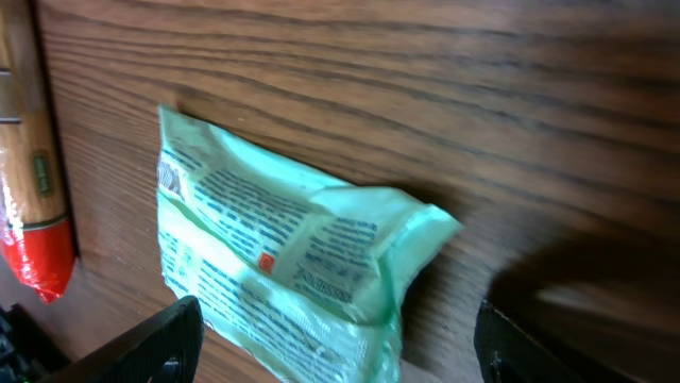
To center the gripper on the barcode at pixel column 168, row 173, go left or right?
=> Left
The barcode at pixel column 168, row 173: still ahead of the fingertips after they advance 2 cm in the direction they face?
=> Yes
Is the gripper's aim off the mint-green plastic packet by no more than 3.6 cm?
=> Yes
